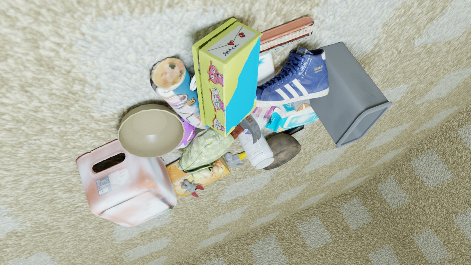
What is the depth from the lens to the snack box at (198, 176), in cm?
112.1
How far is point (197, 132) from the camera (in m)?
0.96
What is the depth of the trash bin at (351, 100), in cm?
93.2
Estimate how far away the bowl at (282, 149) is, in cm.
124.5
